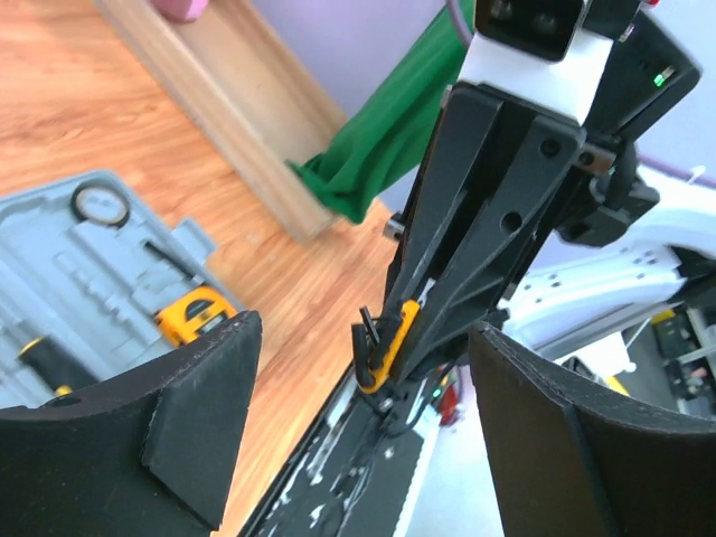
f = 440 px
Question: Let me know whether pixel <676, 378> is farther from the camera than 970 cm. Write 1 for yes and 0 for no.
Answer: 0

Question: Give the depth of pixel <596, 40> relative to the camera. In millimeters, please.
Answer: Approximately 174 mm

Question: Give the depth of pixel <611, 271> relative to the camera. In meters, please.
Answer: Approximately 0.454 m

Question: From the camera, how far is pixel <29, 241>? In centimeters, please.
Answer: Approximately 33.1 cm

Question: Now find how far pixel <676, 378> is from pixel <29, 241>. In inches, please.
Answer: Approximately 200.9 in

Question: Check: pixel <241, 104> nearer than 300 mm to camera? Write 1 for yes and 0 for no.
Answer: 0

